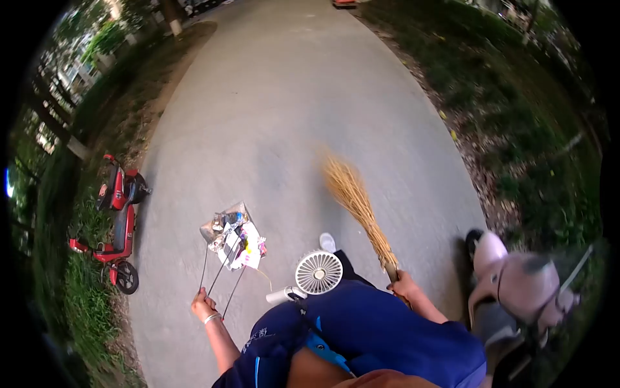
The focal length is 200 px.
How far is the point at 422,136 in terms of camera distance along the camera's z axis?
1522 millimetres

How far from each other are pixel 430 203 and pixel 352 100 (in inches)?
49.16

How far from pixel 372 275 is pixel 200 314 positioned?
113.7 centimetres

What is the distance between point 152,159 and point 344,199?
8.270ft

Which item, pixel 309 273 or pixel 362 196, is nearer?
pixel 309 273

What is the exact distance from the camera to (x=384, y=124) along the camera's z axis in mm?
1648

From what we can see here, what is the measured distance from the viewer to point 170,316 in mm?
1138

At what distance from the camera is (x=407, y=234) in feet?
4.314

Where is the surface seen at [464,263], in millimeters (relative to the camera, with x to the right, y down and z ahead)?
(1169, 538, 1136)

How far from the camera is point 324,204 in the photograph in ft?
4.645

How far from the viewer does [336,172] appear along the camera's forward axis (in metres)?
1.082

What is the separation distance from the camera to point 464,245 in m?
1.206

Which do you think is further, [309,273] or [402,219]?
[402,219]

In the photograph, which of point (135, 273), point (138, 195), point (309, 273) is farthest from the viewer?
point (138, 195)

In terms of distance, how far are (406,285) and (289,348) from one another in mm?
410

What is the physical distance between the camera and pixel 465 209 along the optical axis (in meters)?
1.269

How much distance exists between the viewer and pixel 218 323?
1.329 feet

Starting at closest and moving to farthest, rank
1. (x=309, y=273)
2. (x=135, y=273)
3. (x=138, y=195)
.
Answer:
(x=309, y=273), (x=135, y=273), (x=138, y=195)

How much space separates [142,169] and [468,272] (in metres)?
3.718

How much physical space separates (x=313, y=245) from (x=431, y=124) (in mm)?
1504

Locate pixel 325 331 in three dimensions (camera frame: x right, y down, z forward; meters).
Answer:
(0.017, 0.186, 0.224)

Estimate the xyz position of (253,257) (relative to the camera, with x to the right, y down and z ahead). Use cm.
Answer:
(-27.5, 29.6, 87.1)
